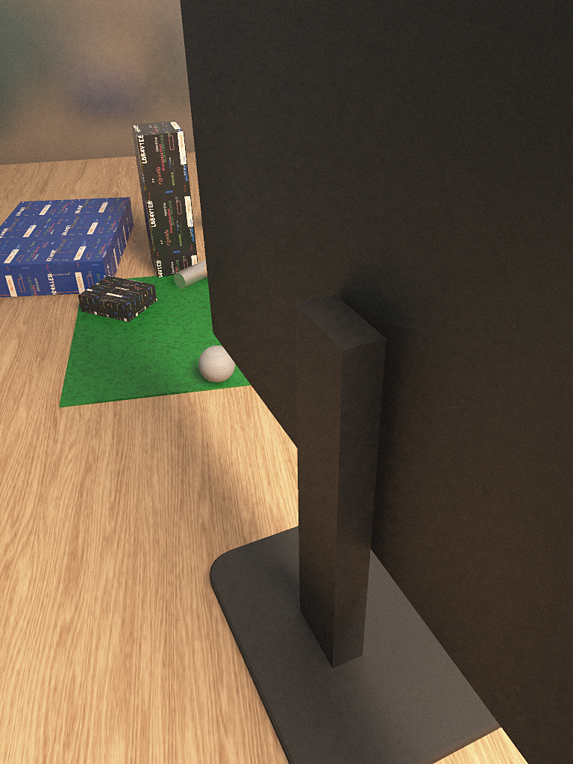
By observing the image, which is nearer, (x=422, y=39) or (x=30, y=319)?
(x=422, y=39)

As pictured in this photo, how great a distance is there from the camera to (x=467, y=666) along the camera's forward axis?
0.336 meters

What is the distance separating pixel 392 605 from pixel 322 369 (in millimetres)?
256

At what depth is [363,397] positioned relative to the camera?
0.339 meters

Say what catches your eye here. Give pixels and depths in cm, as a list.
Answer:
- ball (215, 364): 76.0 cm

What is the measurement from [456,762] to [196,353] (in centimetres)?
56.0

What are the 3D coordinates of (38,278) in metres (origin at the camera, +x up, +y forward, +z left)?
(0.157, 0.980, 0.376)

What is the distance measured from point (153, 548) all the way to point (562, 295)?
1.500 feet

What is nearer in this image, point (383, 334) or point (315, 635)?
point (383, 334)

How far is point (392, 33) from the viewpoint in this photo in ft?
0.854

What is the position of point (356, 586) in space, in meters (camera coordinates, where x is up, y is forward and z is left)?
(-0.135, 0.426, -0.046)

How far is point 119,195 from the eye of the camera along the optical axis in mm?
1398

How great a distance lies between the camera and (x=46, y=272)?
3.200 feet

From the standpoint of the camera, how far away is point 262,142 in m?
0.411

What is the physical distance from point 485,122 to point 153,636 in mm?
437

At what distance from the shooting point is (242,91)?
420 millimetres

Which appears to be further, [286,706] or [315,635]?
[315,635]

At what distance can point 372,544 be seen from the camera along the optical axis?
0.410 m
